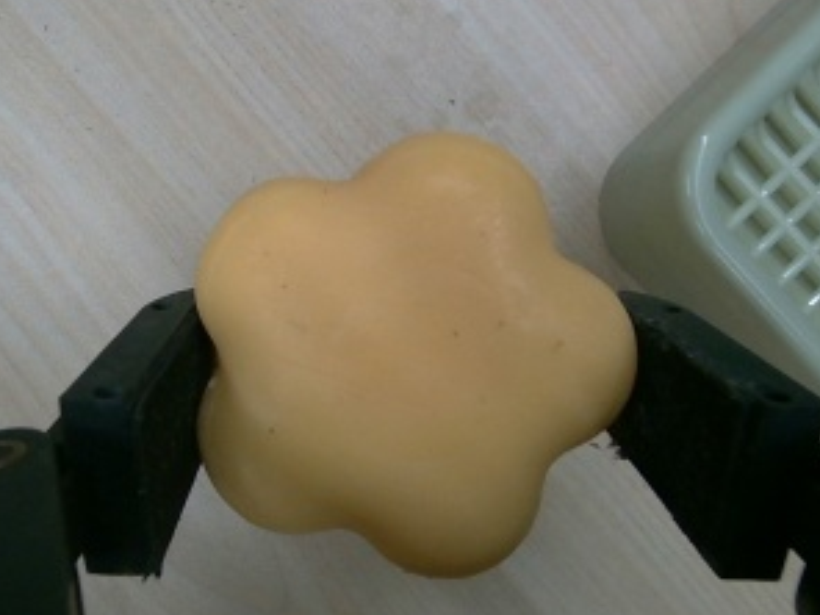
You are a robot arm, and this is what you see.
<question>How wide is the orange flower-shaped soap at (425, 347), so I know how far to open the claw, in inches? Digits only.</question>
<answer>2.1</answer>
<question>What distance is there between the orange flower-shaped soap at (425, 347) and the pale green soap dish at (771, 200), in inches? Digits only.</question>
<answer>4.3</answer>
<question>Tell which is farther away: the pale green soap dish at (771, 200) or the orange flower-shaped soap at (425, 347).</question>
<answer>pale green soap dish</answer>
